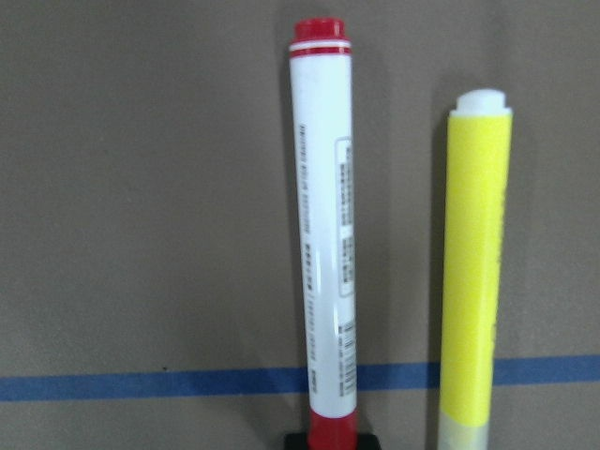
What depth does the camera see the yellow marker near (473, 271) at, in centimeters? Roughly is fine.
12 cm
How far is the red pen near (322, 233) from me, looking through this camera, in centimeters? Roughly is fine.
12 cm
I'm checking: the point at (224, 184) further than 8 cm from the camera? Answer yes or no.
yes
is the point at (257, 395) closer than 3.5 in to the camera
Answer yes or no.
no
